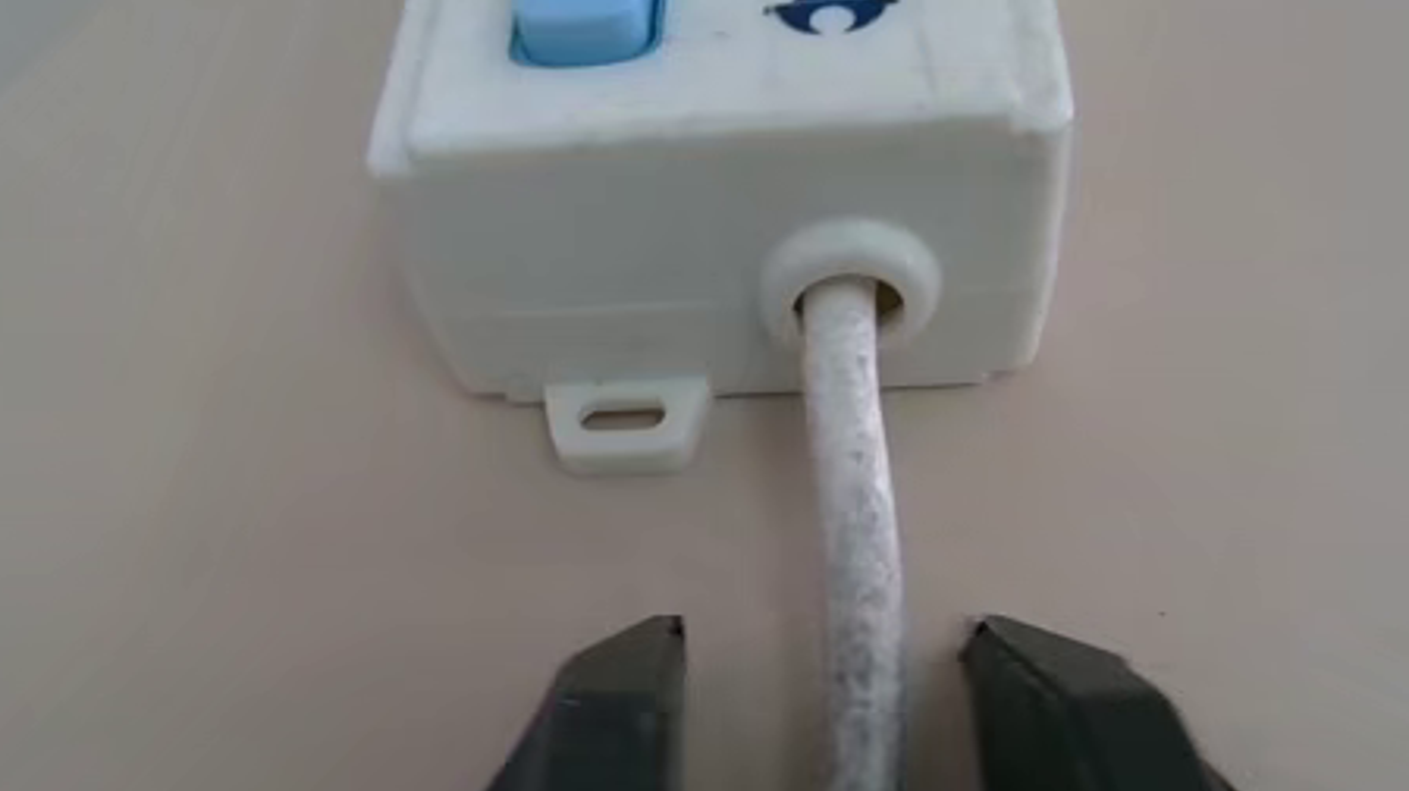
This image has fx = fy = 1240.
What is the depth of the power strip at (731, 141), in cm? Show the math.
True span: about 5.7 cm
Endpoints: (371, 141), (1068, 141)
Span in pixels = 1068 - 371 = 697 px
Depth = focal length * true span / span in pixels = 1240 * 5.7 / 697 = 10.1 cm
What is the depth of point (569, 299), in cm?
11.1
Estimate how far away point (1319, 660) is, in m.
0.105
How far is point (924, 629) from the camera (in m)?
0.108
